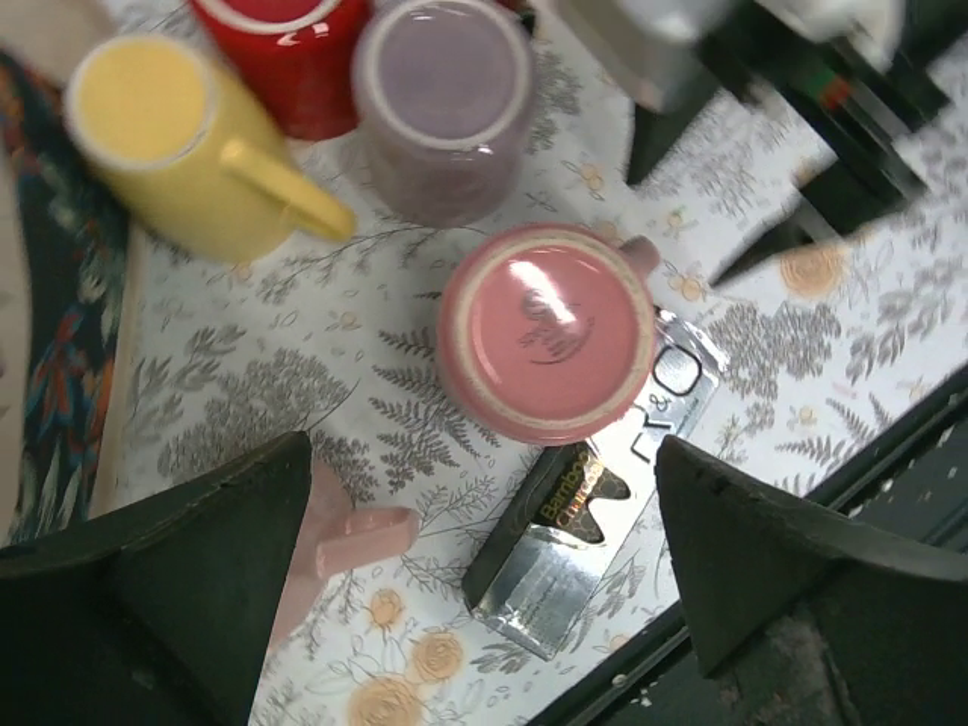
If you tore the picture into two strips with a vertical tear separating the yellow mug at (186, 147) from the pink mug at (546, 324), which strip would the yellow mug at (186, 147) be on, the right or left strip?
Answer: Left
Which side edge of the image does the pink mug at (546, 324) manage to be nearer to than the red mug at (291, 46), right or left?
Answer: Right
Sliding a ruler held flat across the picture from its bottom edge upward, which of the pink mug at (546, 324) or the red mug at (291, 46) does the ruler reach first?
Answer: The pink mug
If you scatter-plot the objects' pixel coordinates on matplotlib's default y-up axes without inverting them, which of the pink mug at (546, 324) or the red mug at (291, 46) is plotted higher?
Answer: The pink mug
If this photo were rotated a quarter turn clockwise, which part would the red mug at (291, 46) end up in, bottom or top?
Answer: Top
